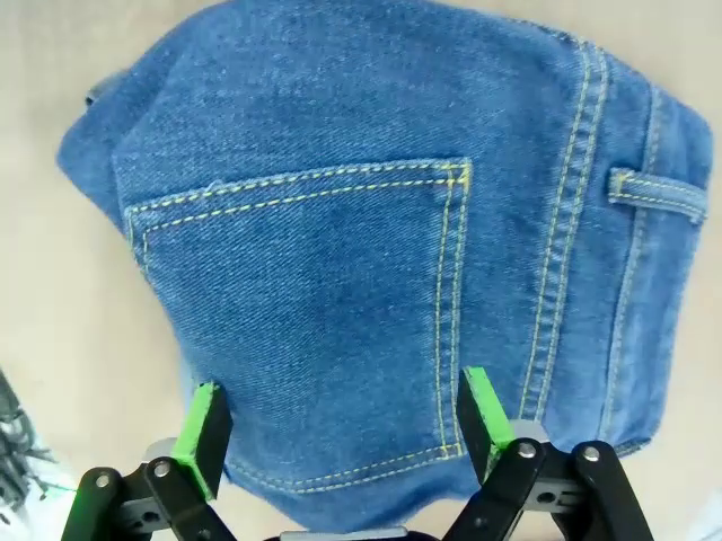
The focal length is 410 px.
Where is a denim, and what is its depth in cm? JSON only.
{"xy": [369, 197], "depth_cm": 12.5}
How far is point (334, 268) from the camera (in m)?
0.128
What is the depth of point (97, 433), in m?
0.239
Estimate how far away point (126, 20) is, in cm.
13.4
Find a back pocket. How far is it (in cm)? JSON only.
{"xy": [307, 286], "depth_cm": 12.6}
